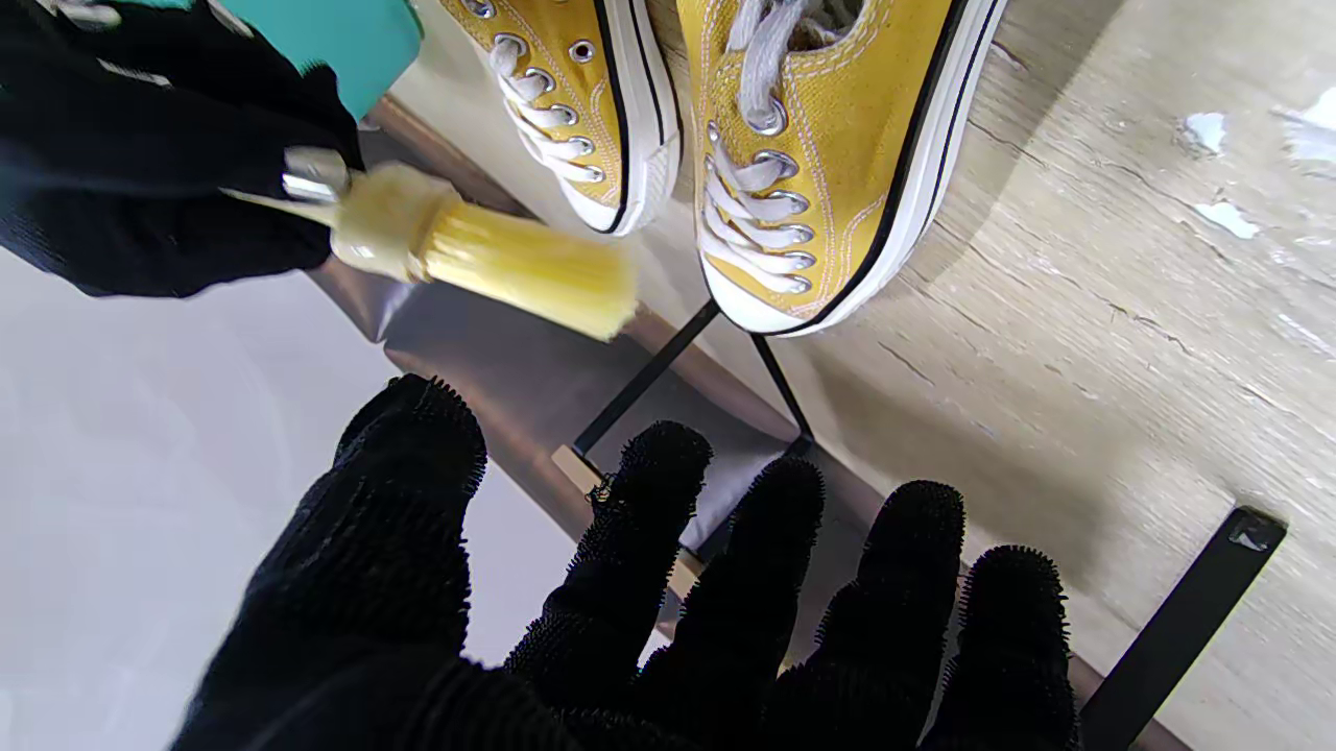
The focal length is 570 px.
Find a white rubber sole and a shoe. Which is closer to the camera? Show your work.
White rubber sole: at (744, 309), depth ≈ 25.3 cm
Shoe: at (572, 48), depth ≈ 21.2 cm
Compare the depths: 21.2 < 25.3
Closer to the camera: shoe
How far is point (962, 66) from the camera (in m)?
0.130
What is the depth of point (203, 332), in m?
0.609
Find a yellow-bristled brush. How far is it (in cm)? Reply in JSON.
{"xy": [414, 236], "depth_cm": 15.8}
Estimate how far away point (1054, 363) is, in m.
0.212
